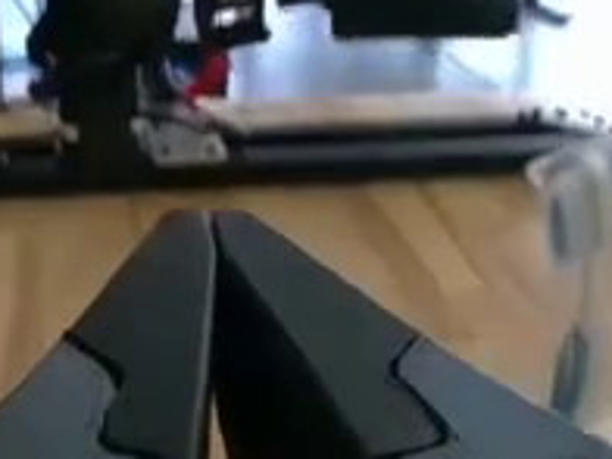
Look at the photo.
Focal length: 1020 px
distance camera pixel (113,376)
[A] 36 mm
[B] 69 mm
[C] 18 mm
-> B
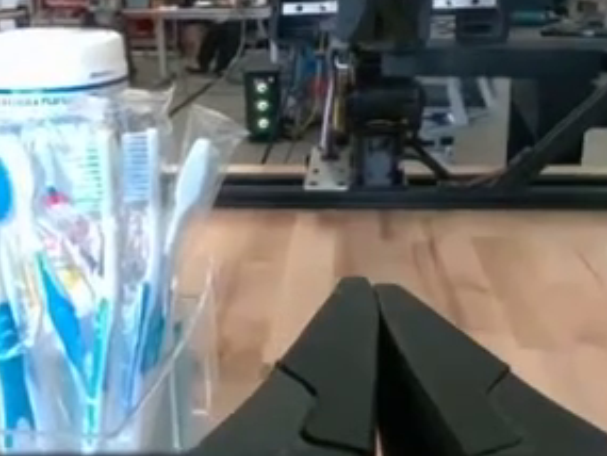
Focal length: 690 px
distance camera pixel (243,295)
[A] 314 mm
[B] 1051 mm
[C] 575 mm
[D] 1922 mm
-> C
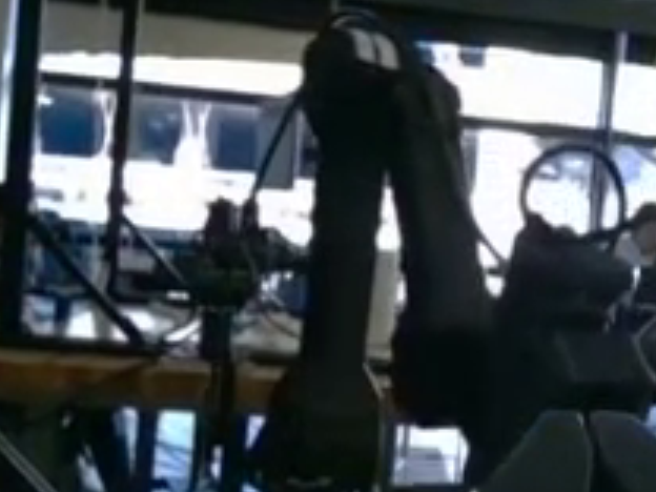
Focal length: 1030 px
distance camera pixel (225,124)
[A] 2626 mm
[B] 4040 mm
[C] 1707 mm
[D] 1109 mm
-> B
